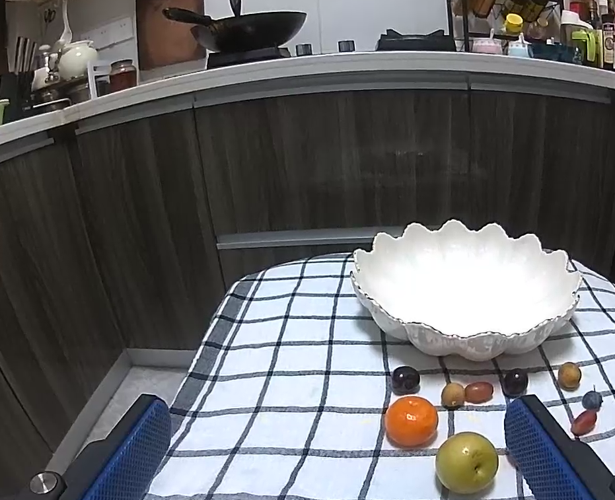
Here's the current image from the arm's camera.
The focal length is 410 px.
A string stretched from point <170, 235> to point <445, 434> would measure 82.8 centimetres.
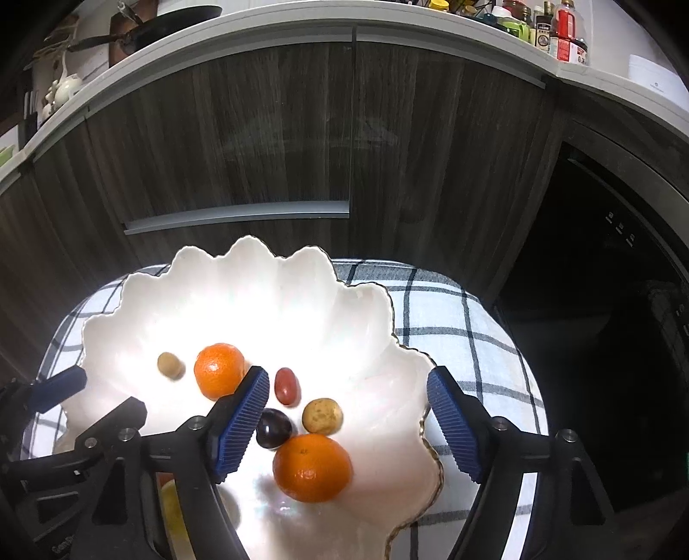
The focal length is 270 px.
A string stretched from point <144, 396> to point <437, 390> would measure 23.3 centimetres.
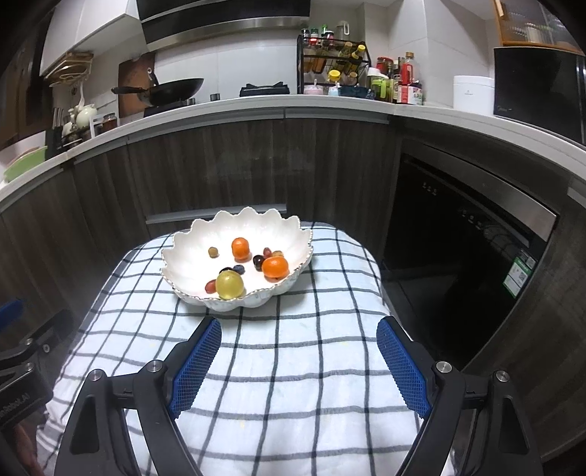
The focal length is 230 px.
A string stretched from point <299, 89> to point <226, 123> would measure 50.8 centimetres.
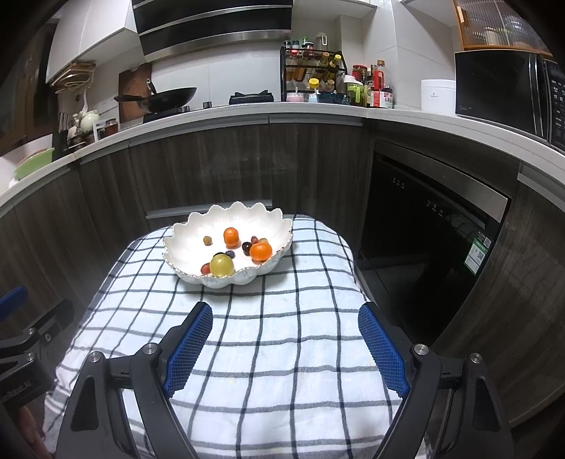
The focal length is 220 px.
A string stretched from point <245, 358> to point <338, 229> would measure 78.7 centimetres.
